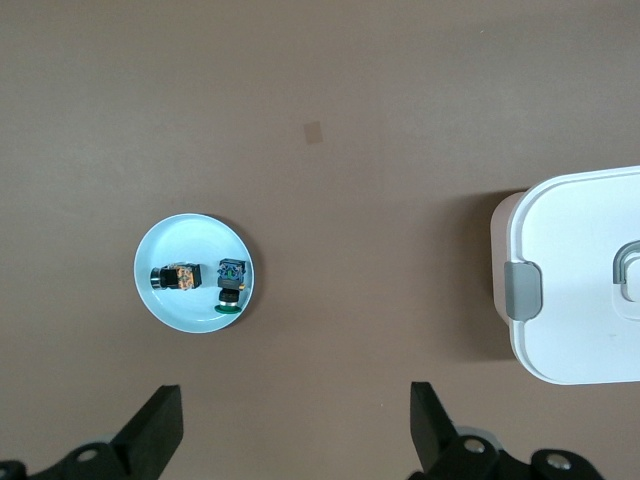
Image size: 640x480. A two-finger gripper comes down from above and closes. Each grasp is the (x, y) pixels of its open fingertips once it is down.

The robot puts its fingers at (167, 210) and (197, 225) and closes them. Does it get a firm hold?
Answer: No

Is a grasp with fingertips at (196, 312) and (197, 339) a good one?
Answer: Yes

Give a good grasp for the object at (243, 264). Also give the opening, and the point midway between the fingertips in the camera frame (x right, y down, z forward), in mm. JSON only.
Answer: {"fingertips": [[212, 298], [232, 328]], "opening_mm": 56, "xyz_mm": [-155, 107, 598]}

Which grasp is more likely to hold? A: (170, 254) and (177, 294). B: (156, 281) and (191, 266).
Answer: A

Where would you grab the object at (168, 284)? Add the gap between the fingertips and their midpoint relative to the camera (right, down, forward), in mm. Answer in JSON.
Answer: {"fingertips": [[177, 256], [180, 291]], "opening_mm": 55, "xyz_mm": [-220, 45, 592]}

